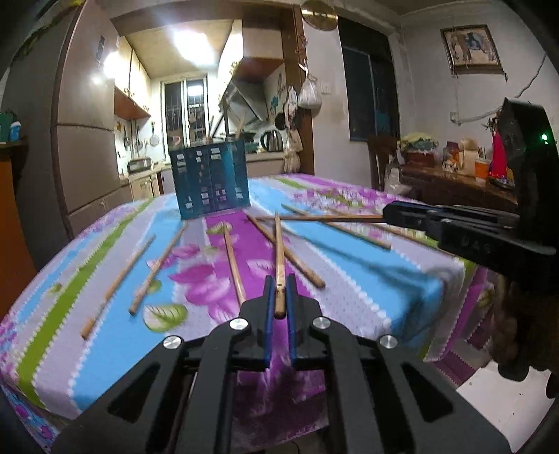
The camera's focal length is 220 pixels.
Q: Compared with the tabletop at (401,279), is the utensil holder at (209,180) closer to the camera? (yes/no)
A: No.
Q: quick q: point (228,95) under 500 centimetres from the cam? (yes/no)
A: Yes.
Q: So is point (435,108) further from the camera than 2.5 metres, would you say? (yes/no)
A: No.
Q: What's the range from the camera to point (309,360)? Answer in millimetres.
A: 64 millimetres.
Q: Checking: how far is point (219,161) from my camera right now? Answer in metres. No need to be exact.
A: 0.37 metres.
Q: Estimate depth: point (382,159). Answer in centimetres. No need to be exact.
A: 171 centimetres.
